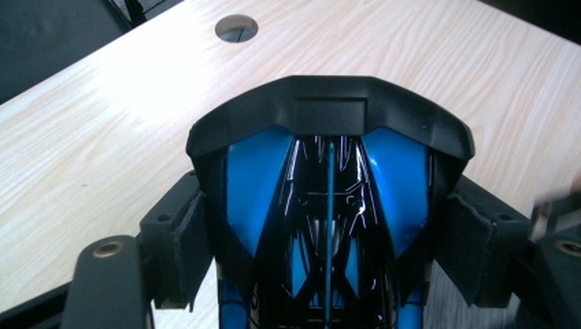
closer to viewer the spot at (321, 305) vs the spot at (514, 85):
spot at (321, 305)
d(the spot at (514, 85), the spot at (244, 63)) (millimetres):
291
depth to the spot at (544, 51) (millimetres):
346
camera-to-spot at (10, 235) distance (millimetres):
224
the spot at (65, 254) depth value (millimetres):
219
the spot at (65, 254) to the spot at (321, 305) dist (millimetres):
229
